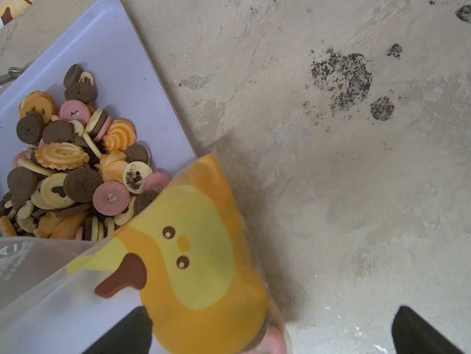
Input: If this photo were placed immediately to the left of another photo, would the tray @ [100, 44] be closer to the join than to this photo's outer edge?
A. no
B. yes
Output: A. no
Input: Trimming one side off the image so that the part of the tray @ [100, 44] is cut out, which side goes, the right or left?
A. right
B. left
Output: B. left
